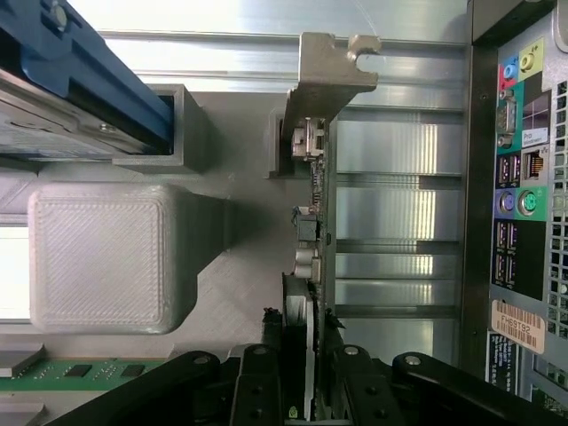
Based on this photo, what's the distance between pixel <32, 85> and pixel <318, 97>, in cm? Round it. 7
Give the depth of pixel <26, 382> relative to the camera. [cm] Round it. 18
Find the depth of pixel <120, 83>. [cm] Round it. 11
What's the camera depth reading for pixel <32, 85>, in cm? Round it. 8
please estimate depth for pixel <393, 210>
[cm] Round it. 21
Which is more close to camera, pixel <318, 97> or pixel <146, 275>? pixel <146, 275>
